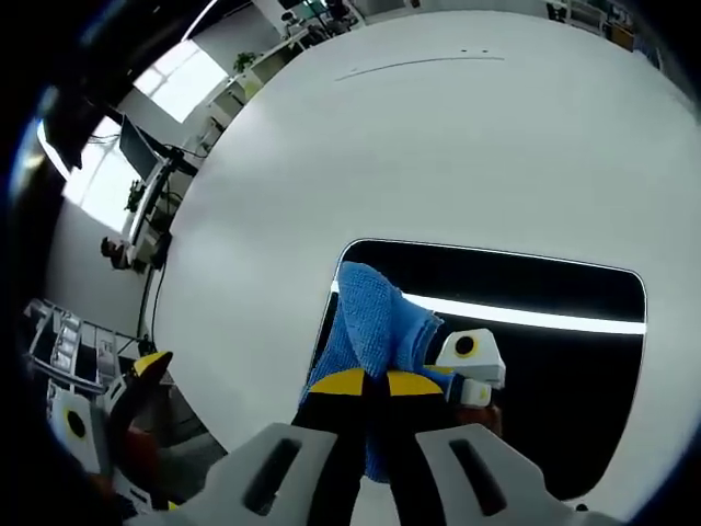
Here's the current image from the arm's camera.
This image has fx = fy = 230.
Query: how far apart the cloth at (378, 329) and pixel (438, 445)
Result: 6.6 centimeters.
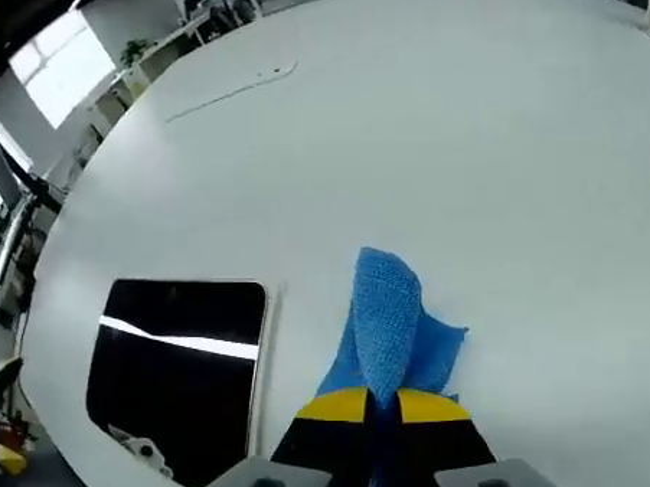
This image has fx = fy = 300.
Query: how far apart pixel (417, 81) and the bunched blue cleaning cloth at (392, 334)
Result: 29.2 centimeters.
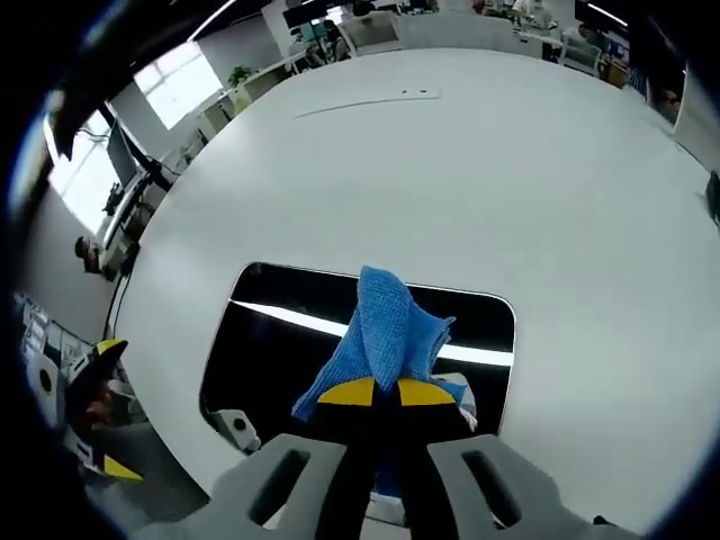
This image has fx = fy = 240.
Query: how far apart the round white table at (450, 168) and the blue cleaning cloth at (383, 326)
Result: 17.5 centimeters.
